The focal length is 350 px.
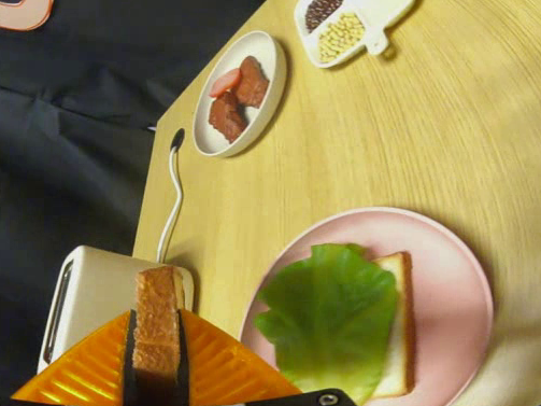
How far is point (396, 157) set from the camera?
0.26m

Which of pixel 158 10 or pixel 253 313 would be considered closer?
pixel 253 313

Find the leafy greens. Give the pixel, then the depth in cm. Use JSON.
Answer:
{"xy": [330, 319], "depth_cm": 22.5}

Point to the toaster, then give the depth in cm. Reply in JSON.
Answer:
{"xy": [94, 295], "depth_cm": 31.8}

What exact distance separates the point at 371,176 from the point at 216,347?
0.691 feet

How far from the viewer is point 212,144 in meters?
0.50

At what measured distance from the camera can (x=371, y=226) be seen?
0.774 feet

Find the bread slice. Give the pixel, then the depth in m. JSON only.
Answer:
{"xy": [158, 322], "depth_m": 0.113}

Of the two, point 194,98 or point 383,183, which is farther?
point 194,98

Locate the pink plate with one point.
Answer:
(454, 284)

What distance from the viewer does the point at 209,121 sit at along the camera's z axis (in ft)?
1.74

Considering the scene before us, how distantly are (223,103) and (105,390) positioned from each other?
44.8 centimetres

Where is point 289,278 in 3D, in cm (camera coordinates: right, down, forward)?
(1.7, 6.5, 26.5)

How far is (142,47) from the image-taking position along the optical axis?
0.78 meters

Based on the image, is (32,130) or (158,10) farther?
(32,130)

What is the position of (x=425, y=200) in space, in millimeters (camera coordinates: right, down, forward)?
(111, 1, 233)

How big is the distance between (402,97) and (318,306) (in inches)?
7.69

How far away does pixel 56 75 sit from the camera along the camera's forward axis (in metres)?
0.87

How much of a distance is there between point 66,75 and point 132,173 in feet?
1.38

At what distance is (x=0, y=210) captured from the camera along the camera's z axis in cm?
79.7

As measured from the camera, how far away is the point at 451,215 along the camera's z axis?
213 millimetres

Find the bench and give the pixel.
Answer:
(492, 123)
